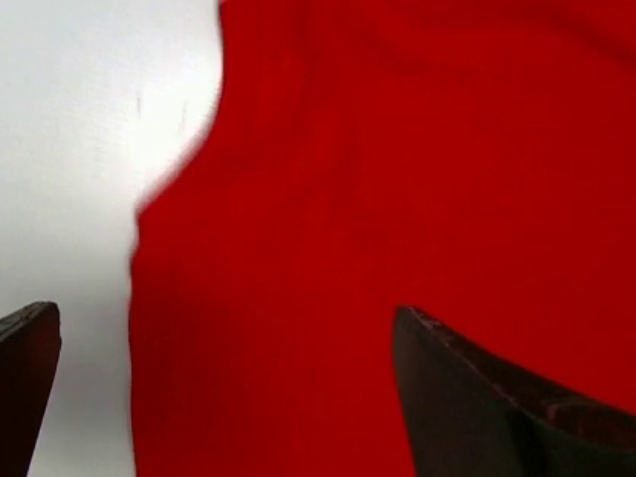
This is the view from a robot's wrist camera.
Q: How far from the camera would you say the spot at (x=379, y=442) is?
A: 0.352 m
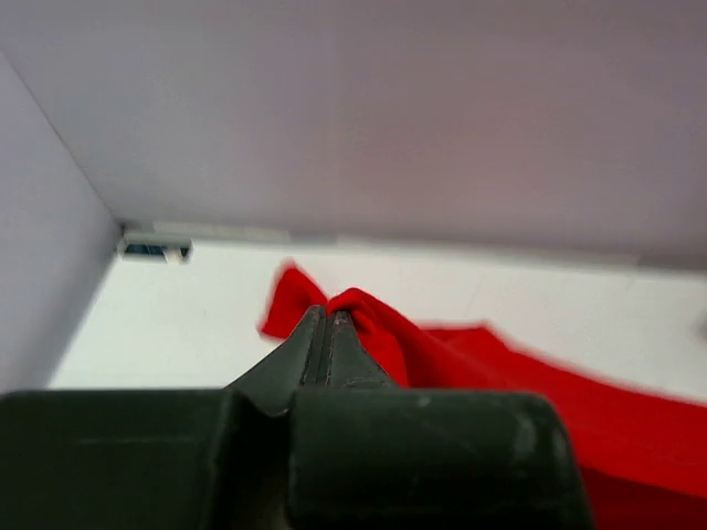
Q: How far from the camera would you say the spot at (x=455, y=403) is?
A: 0.034 m
